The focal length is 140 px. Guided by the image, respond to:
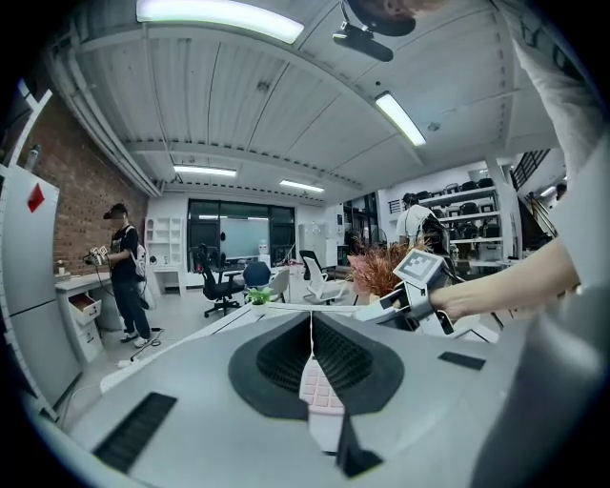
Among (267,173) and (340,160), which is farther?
(267,173)

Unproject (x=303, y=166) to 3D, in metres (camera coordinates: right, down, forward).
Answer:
(-0.099, -1.683, 3.003)

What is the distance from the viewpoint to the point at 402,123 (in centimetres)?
132.3

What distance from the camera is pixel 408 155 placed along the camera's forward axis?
94.56 inches

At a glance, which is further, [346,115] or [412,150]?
[412,150]

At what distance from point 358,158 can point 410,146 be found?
1.065 m

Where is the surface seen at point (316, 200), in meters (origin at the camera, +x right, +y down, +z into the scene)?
(0.322, -1.477, 5.077)

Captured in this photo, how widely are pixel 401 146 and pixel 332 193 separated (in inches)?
106.04

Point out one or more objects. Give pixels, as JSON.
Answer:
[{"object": "person", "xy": [121, 271]}]

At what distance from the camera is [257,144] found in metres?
2.185

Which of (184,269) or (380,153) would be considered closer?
(380,153)

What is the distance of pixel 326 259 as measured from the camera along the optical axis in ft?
16.507

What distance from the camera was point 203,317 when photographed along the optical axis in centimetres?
177.6

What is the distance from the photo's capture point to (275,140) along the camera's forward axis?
2.152 m

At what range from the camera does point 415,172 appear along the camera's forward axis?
2979 mm

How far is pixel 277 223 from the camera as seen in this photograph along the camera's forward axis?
4.653m

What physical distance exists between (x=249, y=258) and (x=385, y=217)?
16.520 feet

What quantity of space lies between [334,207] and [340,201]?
1.965 feet
